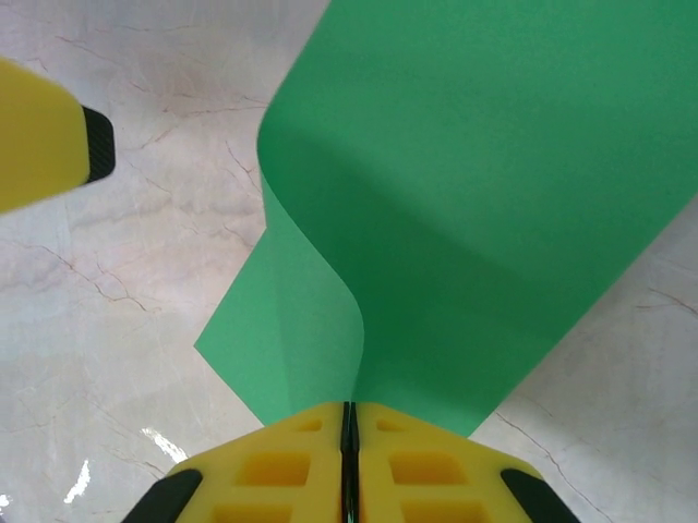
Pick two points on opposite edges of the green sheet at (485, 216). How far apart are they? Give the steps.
Physical size: about 11.7 cm
Edge pixels: (267, 216), (673, 216)
Size in pixels = 673 - 267 = 406 px
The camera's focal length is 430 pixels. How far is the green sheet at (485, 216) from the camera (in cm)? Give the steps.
Depth = focal length * physical size / size in pixels = 430 * 11.7 / 406 = 12.4 cm
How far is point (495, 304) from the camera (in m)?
0.117
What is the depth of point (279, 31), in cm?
14.8
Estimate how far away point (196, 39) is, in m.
0.164
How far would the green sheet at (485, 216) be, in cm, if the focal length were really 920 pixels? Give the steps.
Depth = focal length * physical size / size in pixels = 920 * 11.7 / 406 = 26.5 cm
